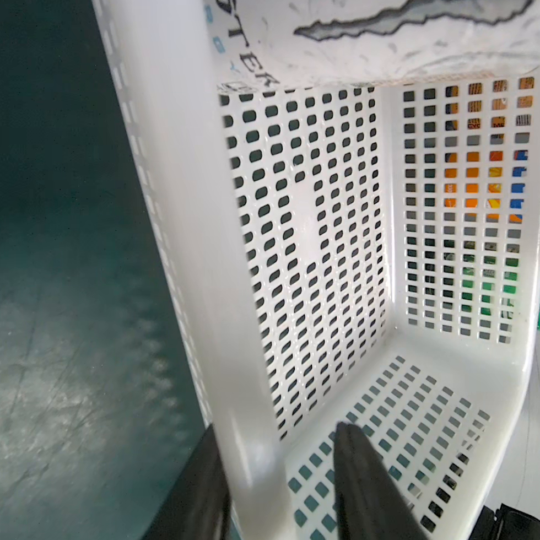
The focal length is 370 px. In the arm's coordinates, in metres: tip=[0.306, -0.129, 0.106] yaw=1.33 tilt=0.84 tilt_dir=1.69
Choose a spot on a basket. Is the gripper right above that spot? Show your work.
Basket: pixel (348, 212)
Going straight down, the gripper lands at: (128, 327)
Error right in the image ≈ 0.148 m
Error up in the image ≈ 0.031 m
Image right, in the arm's axes = (cos(yaw), sin(yaw)) = (cos(1.33), sin(1.33)) = (0.238, 0.971)
Image up, in the arm's axes = (-sin(yaw), cos(yaw)) = (-0.971, 0.238)
Move = error right × image right + error up × image up = 0.148 × (0.238, 0.971) + 0.031 × (-0.971, 0.238) = (0.005, 0.151) m
New position = tip + move = (0.306, -0.129) + (0.005, 0.151) = (0.311, 0.022) m
Distance to move = √(0.005² + 0.151²) = 0.151 m
Lined up (within 0.02 m)? 0.151 ≥ 0.02, so no
